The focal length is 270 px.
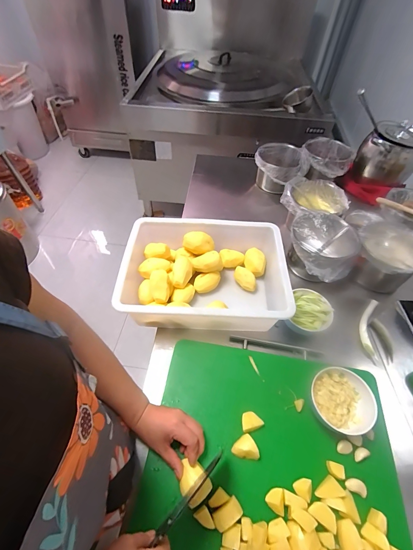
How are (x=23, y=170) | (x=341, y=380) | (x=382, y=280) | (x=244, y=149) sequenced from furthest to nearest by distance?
(x=23, y=170) → (x=244, y=149) → (x=382, y=280) → (x=341, y=380)

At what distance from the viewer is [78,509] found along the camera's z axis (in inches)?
9.34

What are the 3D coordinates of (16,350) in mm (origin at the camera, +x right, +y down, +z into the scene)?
(-147, 59, 211)

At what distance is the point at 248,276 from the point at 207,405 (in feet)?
0.999

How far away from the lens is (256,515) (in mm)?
405

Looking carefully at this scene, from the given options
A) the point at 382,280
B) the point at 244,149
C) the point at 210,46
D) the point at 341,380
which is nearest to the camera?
the point at 341,380

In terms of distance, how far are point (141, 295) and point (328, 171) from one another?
75.6cm

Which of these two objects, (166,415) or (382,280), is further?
(382,280)

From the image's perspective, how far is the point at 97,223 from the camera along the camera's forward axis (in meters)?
2.430

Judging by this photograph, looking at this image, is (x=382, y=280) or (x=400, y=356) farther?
(x=382, y=280)

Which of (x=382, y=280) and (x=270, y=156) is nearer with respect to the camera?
(x=382, y=280)

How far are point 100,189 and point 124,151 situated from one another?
400 mm

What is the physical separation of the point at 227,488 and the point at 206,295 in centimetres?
37.4

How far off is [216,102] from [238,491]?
63.80 inches

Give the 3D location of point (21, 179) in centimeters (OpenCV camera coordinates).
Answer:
(-127.1, -65.4, 186.6)

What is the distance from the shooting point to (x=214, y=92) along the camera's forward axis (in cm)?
145.8

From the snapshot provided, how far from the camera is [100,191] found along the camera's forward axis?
245.4 centimetres

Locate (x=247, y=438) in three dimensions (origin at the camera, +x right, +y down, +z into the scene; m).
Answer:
(0.069, 0.276, 0.459)

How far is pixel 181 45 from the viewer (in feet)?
7.279

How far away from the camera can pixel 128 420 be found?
0.437 metres

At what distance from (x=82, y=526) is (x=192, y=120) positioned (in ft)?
5.354

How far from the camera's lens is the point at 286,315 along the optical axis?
1.692 ft

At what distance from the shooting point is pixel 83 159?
2488 mm
